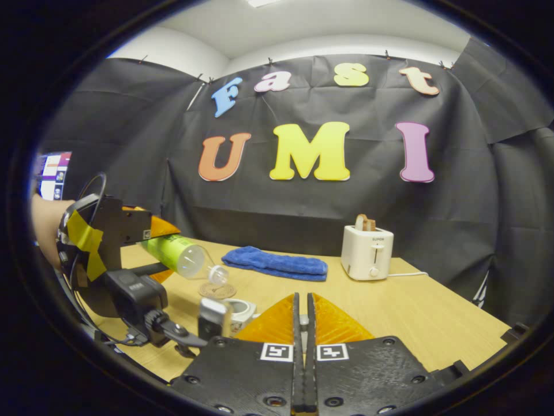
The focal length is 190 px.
(1) Measured from the camera, is the spot at (230, 94) farther than the spot at (303, 247)? (Y/N)
Solution: Y
(2) In terms of depth, which comes first from the camera: the spot at (325, 96) or the spot at (418, 241)?
Solution: the spot at (418, 241)
(3) In terms of distance to the camera, which is greater: the spot at (327, 215) or the spot at (219, 340)?
Solution: the spot at (327, 215)
(4) Tell me the distance from the viewpoint to the spot at (247, 118). Roughly is fine.
Solution: 91 cm
